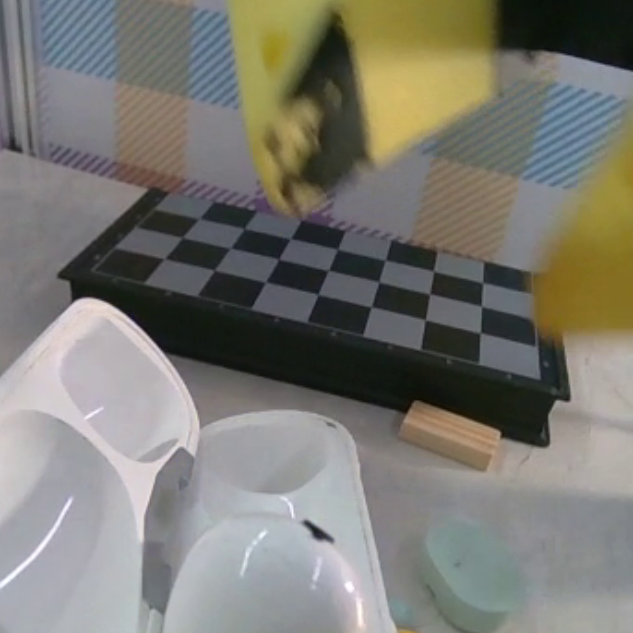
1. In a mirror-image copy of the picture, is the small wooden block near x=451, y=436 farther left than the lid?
yes
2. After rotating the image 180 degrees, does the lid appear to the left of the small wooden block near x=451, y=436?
no
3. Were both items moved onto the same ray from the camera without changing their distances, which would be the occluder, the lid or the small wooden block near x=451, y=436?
the lid
